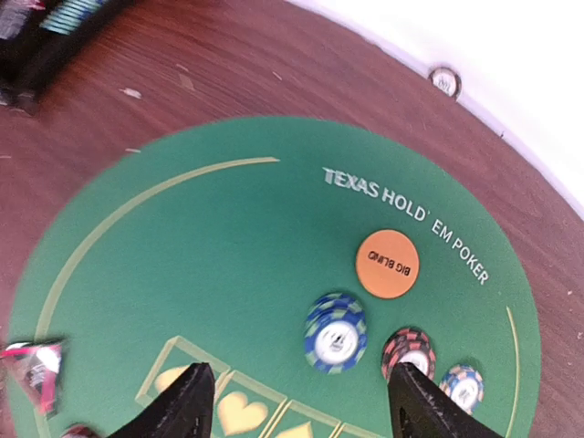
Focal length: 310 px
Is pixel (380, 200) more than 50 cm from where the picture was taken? No
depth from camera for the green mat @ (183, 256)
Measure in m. Close to 0.199 m.
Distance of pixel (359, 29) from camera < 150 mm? No
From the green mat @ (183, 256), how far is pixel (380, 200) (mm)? approx 148 mm
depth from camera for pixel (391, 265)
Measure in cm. Close to 21.5 cm.
